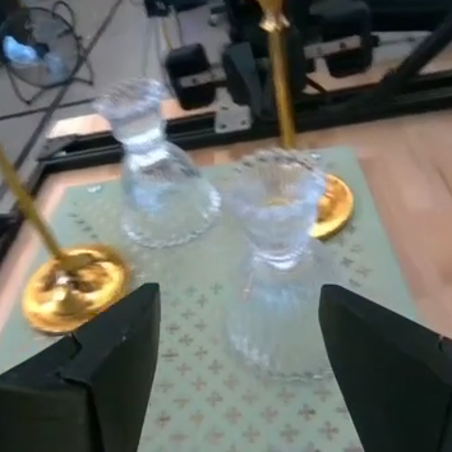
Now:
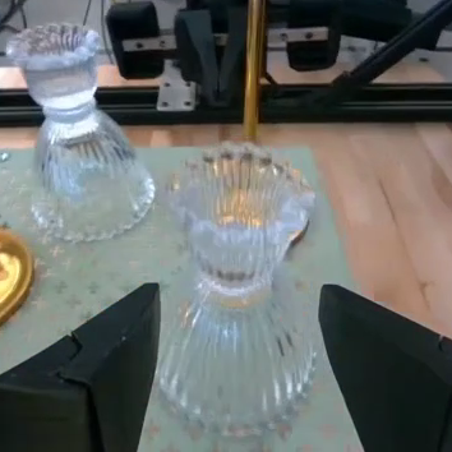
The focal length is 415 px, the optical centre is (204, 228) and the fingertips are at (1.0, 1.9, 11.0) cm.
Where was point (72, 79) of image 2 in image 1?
[144, 120]
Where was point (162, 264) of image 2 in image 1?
[231, 258]
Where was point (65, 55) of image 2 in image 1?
[138, 103]
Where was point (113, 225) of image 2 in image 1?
[188, 231]
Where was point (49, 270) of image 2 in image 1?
[142, 271]
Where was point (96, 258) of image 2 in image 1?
[177, 258]
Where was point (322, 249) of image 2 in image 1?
[366, 234]
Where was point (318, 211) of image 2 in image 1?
[360, 199]
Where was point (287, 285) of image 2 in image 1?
[334, 261]
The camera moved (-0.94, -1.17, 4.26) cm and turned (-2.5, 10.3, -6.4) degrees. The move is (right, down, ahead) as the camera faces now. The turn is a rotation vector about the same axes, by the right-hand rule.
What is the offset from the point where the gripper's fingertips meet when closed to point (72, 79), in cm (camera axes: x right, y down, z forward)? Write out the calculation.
Match in image 1: (144, 120)
Lens distortion: small
Corrected for the turn = (144, 120) rotated by (2.5, -10.3, 6.4) degrees = (78, 85)
Parallax in x = 78 - 72 = 6 px, too small to triangulate
Depth by eye ≈ 17.7 cm
Right of the camera = (x - centre x) * depth / focal length = (72 - 204) * 17.7 / 415 = -5.6 cm
Down from the camera = (y - centre y) * depth / focal length = (79 - 228) * 17.7 / 415 = -6.4 cm
Offset = (right, down, depth) - fingertips = (-5.6, -6.4, 17.7) - (1.0, 1.9, 11.0) = (-6.6, -8.3, 6.7) cm
Is that point where the fingertips would close? no
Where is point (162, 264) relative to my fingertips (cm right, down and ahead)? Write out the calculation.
Match in image 1: (231, 258)
Lens distortion: small
Corrected for the turn = (231, 258) rotated by (2.5, -10.3, 6.4) degrees = (154, 239)
Parallax in y = 239 - 264 = -25 px
Pixels from centre = 239 - 228 = 11 px
Depth = (focal length * move down - pixels from centre * move ahead) / parallax = (415 * (-1.17) - 11 * 4.26) / (-25) = (-485.55 - 46.86) / (-25) = -532.41 / (-25) = 21.3 cm
Right of the camera = (x - centre x) * depth / focal length = (162 - 204) * 21.3 / 415 = -2.2 cm
Down from the camera = (y - centre y) * depth / focal length = (264 - 228) * 21.3 / 415 = 1.8 cm
Offset = (right, down, depth) - fingertips = (-2.2, 1.8, 21.3) - (1.0, 1.9, 11.0) = (-3.2, -0.1, 10.3) cm
Is that point where the fingertips would close? no
